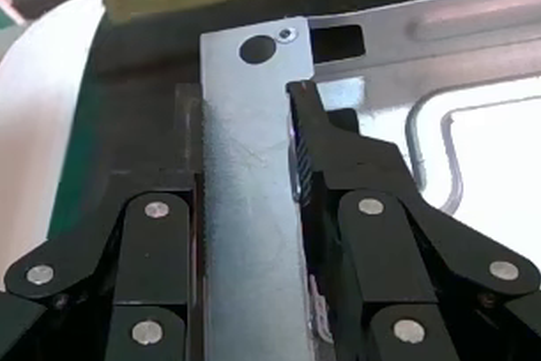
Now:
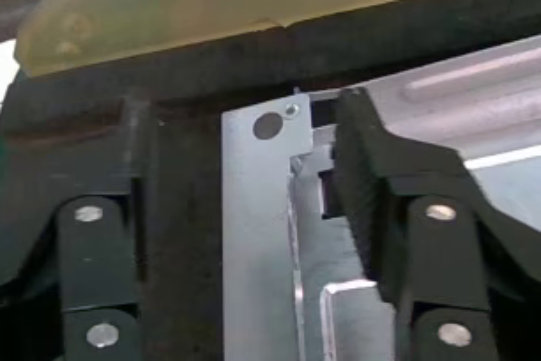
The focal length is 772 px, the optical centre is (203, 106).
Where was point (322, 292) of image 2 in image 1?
hidden
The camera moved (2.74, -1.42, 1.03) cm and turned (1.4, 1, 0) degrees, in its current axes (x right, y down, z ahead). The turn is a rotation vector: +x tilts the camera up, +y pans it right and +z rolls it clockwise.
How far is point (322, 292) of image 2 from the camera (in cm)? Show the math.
In image 1: hidden, so can't triangulate
Estimated depth ≈ 19.3 cm
